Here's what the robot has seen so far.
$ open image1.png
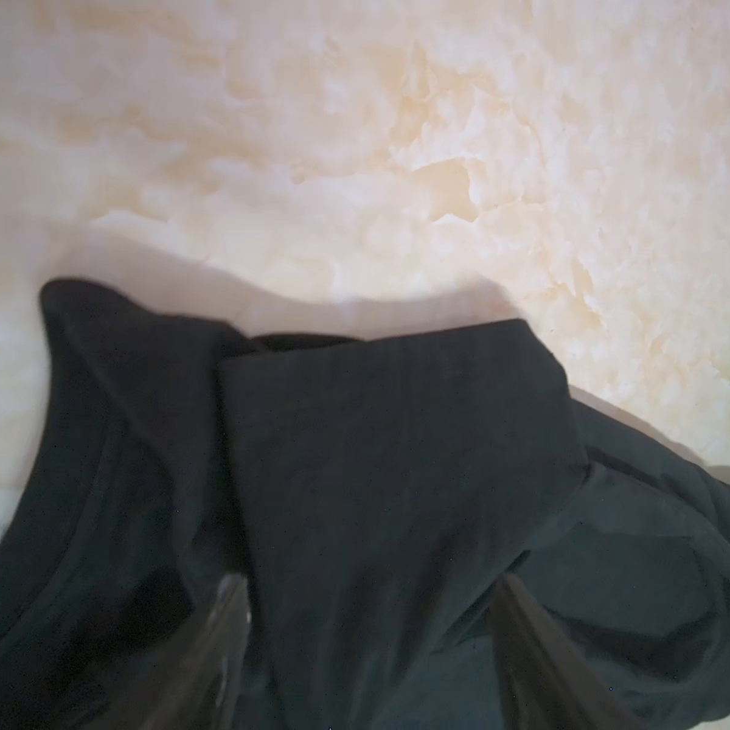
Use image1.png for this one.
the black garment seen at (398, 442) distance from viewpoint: 192 millimeters
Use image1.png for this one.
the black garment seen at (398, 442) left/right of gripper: Right
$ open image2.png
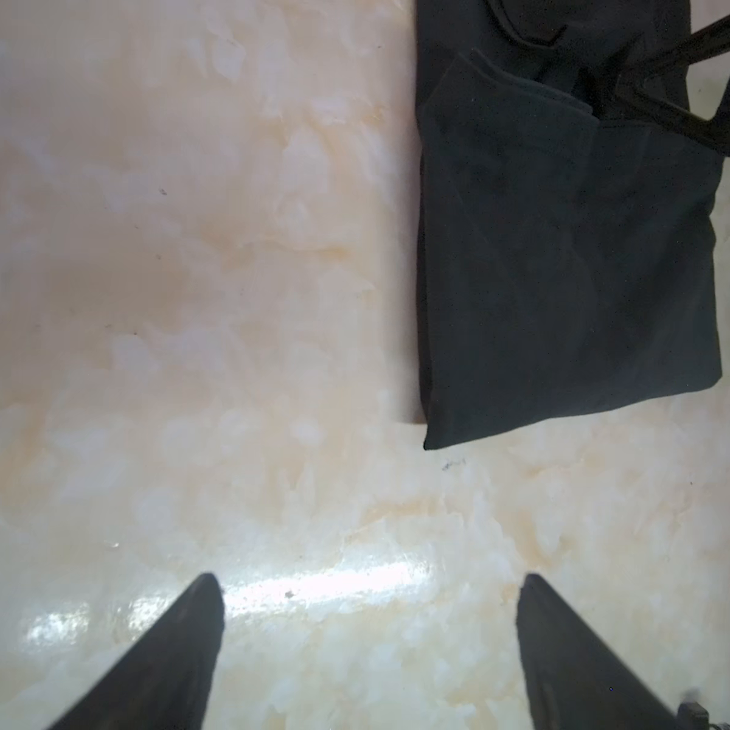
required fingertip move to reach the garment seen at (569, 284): 129 millimeters right, 15 millimeters up, 186 millimeters forward
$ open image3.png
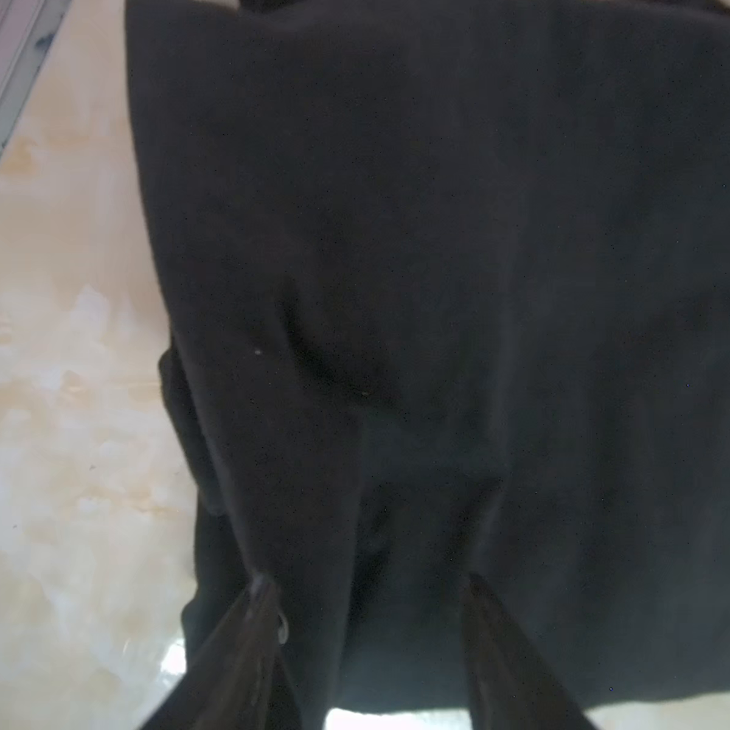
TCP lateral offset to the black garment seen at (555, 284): 65 millimeters right
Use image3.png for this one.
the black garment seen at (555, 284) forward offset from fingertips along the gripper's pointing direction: 72 millimeters
